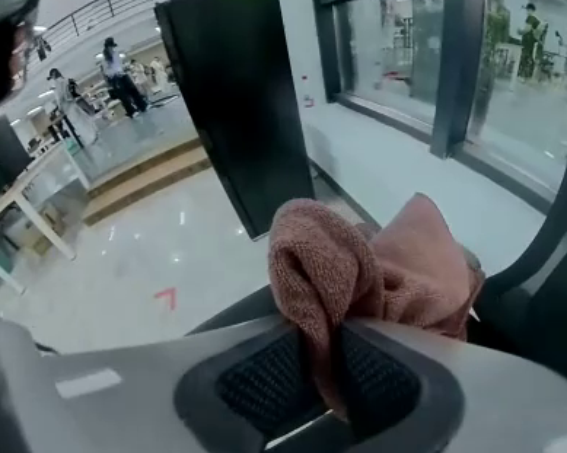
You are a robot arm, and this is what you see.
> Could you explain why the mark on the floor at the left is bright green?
The mark on the floor is not green; it is red.
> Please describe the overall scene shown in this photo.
The photo shows a bright indoor space with a glossy pale floor, large windows on the right and a tall dark panel near the centre. A reddish-brown cloth is held at the gripper in the foreground. In the background, people can be seen in a raised area beyond some steps.
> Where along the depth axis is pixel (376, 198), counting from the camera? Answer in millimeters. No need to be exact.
852 mm
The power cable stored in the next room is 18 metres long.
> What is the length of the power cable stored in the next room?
The power cable is 18 metres long.
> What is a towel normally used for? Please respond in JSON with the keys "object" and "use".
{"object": "towel", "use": "drying or wiping things"}
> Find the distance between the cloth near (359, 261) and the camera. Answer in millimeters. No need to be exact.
97 mm
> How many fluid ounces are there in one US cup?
Eight fluid ounces.
